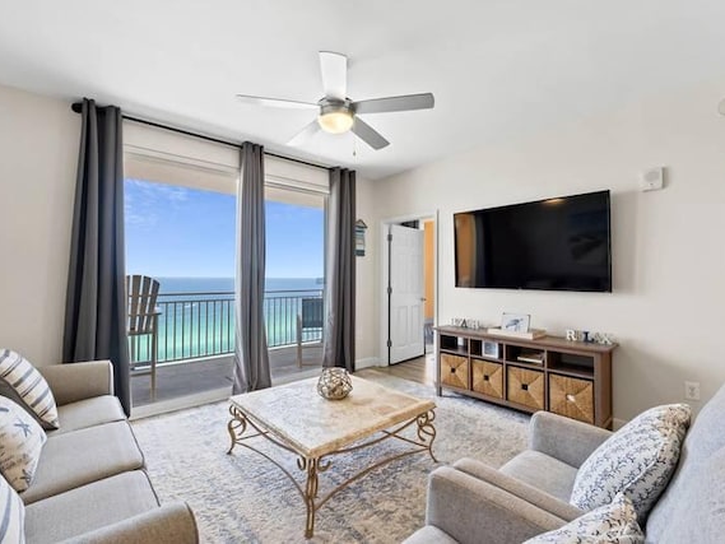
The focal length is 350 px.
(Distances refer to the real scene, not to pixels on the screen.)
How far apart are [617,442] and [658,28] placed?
228 cm

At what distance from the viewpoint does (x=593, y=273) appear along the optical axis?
2.97 m

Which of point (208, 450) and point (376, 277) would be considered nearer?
point (208, 450)

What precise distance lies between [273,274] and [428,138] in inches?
101

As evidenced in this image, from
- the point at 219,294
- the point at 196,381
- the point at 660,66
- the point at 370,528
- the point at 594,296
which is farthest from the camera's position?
the point at 219,294

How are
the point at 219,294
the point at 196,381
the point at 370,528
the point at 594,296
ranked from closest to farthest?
1. the point at 370,528
2. the point at 594,296
3. the point at 196,381
4. the point at 219,294

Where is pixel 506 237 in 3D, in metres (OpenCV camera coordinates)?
(1.43, -0.34, 3.50)

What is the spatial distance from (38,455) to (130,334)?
219 cm

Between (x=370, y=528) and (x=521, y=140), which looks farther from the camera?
(x=521, y=140)

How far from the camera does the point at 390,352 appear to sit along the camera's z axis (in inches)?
192

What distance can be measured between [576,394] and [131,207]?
14.1ft

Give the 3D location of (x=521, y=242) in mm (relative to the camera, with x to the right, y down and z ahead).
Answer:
(1529, -281, 3396)

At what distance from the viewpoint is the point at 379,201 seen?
16.4ft

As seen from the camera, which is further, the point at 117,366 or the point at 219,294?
the point at 219,294

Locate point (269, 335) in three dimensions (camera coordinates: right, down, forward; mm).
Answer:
(-1381, 942, 5090)

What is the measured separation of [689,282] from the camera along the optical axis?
262 centimetres

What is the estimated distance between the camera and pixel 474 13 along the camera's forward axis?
1868 millimetres

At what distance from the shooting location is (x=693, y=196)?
103 inches

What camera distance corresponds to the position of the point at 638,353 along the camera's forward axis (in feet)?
9.31

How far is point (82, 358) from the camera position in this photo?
2621 millimetres

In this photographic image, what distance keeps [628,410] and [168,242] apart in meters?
5.67

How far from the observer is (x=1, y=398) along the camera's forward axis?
1.53 m

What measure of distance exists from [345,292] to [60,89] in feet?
10.6
